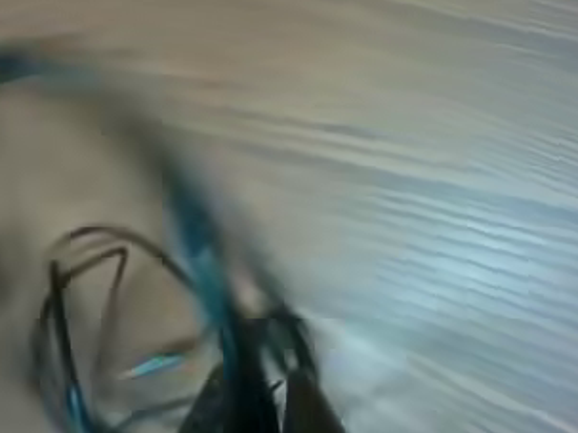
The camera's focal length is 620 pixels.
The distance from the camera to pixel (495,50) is 39.6 cm.
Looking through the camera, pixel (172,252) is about 41.7 cm away.
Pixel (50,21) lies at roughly 47.7 cm from the camera.
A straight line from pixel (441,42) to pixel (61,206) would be 28.8 cm long.
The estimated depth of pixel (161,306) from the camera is 41.1 cm.
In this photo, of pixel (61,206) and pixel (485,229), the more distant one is pixel (61,206).
